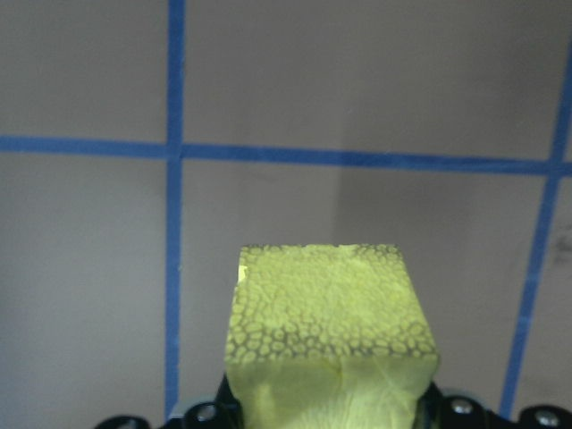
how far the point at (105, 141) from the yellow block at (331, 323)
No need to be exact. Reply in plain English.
Going straight from the point at (105, 141) to the yellow block at (331, 323) covers 201mm.
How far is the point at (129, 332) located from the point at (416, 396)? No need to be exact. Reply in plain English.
Between the point at (129, 332) and the point at (416, 396), the distance is 227mm.
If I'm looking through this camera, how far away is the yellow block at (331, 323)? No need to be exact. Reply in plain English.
From where the picture was taken, the yellow block at (331, 323) is about 125mm away.
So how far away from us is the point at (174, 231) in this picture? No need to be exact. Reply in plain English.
The point at (174, 231) lies at roughly 272mm from the camera.
